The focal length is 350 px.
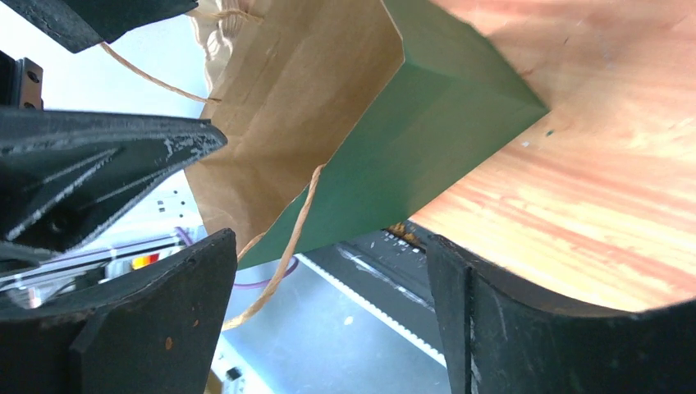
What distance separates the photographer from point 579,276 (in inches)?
13.92

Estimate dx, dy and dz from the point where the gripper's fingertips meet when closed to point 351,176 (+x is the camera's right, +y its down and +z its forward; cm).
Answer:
(1.1, -3.1, 9.3)

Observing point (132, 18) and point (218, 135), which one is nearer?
point (218, 135)

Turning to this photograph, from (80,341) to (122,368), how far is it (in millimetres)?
16

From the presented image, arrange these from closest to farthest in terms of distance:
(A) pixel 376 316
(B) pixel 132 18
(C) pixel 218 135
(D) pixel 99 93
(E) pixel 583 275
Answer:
1. (C) pixel 218 135
2. (B) pixel 132 18
3. (E) pixel 583 275
4. (A) pixel 376 316
5. (D) pixel 99 93

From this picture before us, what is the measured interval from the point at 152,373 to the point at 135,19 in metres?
0.173

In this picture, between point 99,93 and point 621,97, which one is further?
point 99,93

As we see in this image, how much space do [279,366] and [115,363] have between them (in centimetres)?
71.8

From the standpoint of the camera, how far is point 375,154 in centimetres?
22.9

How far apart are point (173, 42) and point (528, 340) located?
0.835 meters

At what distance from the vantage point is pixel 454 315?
10.9cm

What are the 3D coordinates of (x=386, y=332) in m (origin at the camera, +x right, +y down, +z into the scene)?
(0.062, 0.204, 0.521)

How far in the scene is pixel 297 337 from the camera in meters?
0.663

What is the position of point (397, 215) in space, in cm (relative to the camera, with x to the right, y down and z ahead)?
(6.4, 2.5, 42.6)

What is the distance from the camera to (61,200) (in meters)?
0.123

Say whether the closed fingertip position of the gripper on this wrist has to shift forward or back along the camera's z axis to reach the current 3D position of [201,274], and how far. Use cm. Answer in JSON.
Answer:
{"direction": "back", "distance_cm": 3.6}

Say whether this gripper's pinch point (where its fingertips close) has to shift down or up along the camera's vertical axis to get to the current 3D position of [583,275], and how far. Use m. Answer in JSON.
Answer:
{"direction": "down", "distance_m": 0.063}

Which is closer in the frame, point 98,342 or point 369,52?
point 98,342

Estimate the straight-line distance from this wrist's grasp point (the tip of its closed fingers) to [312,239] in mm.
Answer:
187

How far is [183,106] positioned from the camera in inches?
31.06

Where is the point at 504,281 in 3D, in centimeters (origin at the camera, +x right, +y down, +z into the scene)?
(4.1, 2.2, 9.0)

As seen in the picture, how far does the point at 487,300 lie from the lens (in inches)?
3.30

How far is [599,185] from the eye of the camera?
33.4 cm

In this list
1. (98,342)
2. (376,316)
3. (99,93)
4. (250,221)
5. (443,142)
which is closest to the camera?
(98,342)

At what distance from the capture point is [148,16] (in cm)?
17.9

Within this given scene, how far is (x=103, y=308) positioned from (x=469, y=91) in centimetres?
21.1

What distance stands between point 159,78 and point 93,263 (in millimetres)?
422
